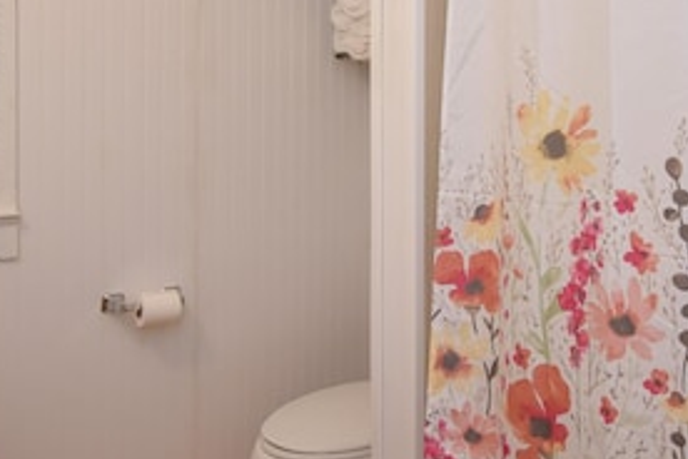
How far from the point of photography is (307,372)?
2342 mm

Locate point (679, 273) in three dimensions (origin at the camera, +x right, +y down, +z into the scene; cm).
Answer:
(45, 6, 86)

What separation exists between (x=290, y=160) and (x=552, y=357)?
1.31m

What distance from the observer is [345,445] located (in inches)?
69.2

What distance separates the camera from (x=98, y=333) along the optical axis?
6.23ft

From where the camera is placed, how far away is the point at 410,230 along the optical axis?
1.23 metres

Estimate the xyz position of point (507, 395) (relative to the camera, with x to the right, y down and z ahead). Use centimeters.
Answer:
(28, 27, 112)

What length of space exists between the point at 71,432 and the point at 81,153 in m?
0.74

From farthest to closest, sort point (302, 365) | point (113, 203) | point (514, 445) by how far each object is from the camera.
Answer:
1. point (302, 365)
2. point (113, 203)
3. point (514, 445)

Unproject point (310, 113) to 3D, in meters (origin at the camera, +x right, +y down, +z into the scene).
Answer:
(-0.11, -0.40, 2.19)

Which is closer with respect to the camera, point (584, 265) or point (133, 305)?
point (584, 265)

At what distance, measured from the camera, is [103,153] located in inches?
71.8

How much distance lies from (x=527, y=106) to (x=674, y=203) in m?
0.27

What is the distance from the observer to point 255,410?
7.32 ft

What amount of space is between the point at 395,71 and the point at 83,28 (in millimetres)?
962

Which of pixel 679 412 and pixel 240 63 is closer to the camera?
pixel 679 412

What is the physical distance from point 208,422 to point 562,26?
1.65 metres

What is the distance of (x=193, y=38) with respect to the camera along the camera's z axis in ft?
6.25

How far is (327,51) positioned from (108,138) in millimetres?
772

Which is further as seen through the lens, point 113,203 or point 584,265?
point 113,203

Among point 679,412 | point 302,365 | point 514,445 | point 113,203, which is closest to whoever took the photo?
point 679,412

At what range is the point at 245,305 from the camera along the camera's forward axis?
2158 millimetres

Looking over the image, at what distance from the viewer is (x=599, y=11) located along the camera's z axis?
0.90m
